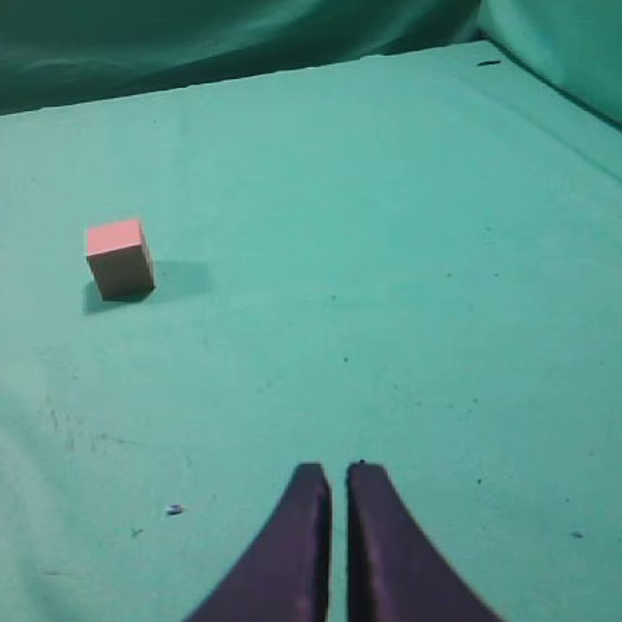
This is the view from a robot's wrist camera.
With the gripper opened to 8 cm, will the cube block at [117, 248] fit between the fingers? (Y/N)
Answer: Y
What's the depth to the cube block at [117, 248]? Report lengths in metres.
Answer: Estimated at 0.391 m.
